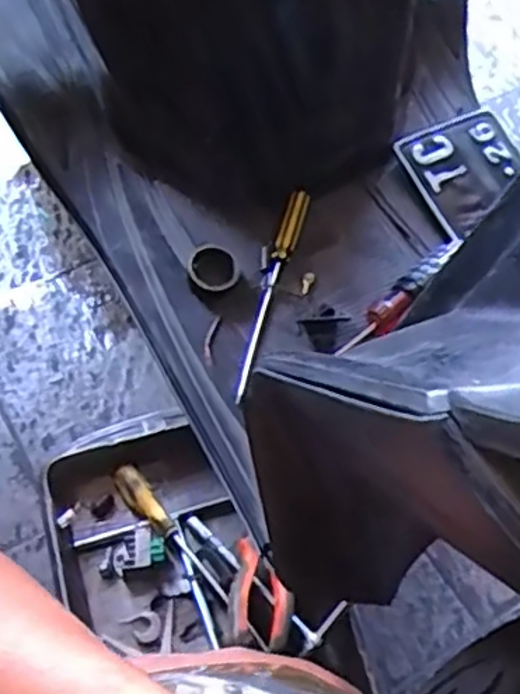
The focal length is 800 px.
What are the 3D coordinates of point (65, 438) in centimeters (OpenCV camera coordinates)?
(-20.3, 9.5, 83.5)

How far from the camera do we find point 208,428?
0.566 meters

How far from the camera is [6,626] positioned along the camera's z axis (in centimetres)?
25.8

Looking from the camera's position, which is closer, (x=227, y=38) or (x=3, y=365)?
(x=227, y=38)

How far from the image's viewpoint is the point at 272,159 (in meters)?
0.617

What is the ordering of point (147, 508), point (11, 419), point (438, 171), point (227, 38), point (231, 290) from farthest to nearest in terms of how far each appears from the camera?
point (11, 419)
point (147, 508)
point (438, 171)
point (231, 290)
point (227, 38)

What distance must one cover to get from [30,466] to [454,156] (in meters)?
0.513

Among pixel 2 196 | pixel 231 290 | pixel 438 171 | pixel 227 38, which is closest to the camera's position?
pixel 227 38

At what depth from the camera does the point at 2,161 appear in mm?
1067

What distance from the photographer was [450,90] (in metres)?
0.722

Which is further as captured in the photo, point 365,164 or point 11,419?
point 11,419

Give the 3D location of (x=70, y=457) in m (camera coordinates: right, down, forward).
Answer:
(-0.188, 0.110, 0.798)

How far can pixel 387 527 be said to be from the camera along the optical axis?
538mm

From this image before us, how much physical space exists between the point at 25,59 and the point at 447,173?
35.3cm

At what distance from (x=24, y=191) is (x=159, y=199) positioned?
0.453 metres

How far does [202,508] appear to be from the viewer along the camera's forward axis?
31.41 inches

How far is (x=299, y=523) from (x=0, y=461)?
0.429 meters

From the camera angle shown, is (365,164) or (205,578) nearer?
(365,164)

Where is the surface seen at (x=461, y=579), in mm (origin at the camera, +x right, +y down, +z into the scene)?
(196, 226, 777)

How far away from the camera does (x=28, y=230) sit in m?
1.016

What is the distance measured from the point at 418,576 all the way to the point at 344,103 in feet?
1.483

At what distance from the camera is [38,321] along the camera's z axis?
3.053 feet

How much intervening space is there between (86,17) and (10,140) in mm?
535
